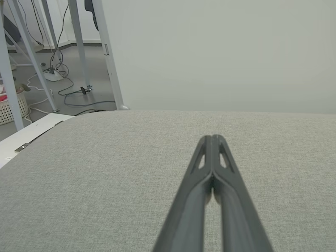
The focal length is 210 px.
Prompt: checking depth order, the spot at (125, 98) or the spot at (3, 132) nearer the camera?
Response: the spot at (125, 98)

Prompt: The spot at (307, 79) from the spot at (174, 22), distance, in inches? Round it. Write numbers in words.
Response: seventeen inches

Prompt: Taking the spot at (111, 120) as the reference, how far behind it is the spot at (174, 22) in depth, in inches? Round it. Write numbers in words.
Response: five inches

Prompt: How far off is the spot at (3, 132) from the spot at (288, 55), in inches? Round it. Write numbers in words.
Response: fifty-six inches

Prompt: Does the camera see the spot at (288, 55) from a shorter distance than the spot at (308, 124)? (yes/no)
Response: no

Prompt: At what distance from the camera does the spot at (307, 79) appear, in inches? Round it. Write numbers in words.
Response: twenty-two inches

